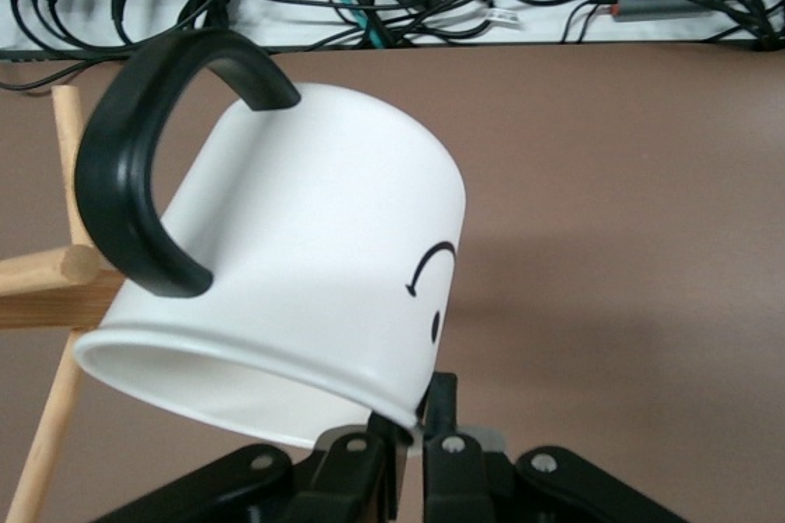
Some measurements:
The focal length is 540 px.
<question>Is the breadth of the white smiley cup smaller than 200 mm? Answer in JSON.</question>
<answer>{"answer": true}</answer>
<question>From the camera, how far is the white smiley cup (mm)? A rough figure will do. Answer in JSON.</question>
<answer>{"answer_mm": 120}</answer>
